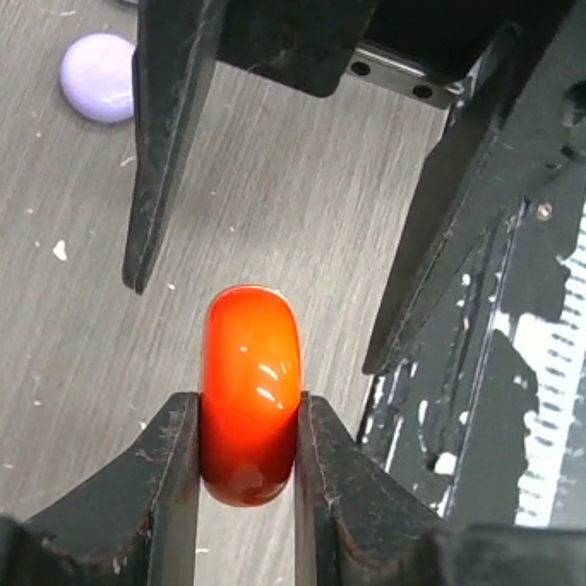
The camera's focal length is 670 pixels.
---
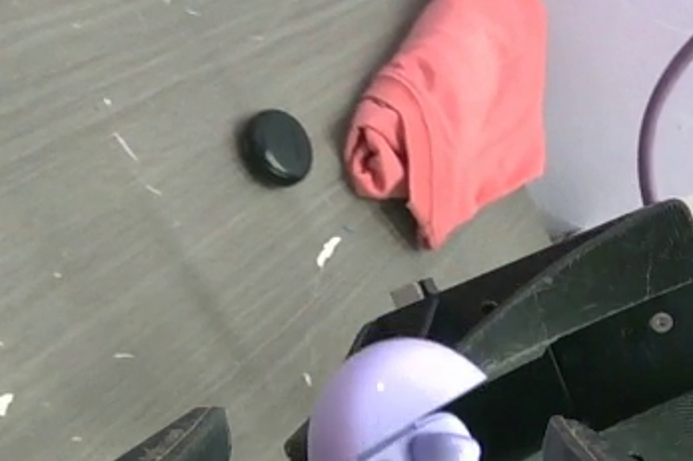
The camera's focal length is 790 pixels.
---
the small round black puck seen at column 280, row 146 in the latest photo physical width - 4.5 centimeters.
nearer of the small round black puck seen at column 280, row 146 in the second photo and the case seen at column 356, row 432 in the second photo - The case.
